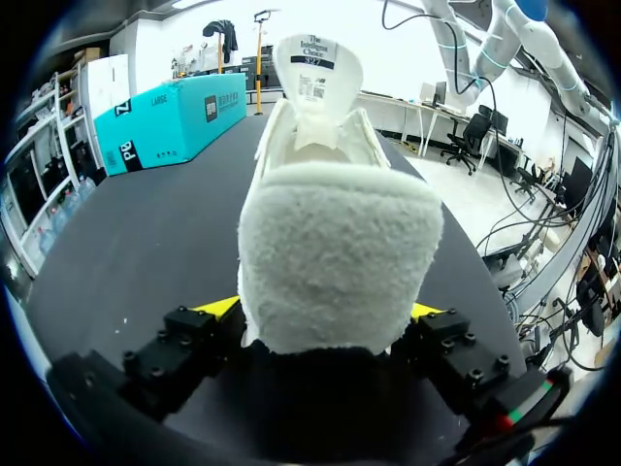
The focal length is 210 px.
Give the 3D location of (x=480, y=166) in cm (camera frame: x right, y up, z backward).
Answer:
(286.3, 104.6, -262.9)

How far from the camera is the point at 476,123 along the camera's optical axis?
74.64 inches

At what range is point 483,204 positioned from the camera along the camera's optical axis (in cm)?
177.9

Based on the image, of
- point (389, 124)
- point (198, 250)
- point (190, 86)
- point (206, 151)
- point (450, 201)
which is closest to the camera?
point (198, 250)

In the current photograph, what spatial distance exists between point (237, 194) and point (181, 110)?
203mm

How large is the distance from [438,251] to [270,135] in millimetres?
183

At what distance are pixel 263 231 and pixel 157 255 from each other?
178 mm

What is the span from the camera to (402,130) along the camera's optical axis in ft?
9.831

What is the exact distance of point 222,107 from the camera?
399 millimetres

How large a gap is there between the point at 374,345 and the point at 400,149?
10.294 feet

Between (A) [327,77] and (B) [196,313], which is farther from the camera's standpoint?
(A) [327,77]

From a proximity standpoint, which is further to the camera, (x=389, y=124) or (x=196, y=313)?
(x=389, y=124)

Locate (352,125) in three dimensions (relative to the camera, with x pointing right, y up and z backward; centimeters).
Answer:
(2.4, 6.8, -12.5)

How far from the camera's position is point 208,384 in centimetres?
8.2

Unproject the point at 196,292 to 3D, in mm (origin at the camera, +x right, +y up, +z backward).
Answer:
(-93, -51, -131)

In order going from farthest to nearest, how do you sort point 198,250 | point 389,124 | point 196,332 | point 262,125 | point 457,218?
point 389,124 > point 457,218 > point 262,125 > point 198,250 > point 196,332

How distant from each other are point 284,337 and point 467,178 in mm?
3138

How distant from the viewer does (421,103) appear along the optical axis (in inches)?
94.72

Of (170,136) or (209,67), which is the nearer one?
(170,136)

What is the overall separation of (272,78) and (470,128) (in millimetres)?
2719

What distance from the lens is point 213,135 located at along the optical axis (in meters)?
0.385

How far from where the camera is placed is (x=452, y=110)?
2481 millimetres

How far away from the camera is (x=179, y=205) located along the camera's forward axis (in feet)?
0.692
